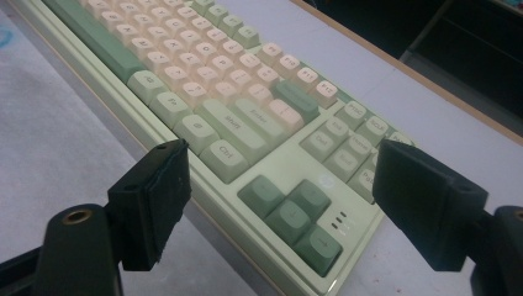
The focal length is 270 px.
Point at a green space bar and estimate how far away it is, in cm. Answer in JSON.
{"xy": [116, 57], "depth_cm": 17.2}
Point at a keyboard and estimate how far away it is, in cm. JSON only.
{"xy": [196, 83], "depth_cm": 17.6}
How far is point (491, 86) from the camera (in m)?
1.26
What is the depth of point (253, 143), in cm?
15.5
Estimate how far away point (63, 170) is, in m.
0.14
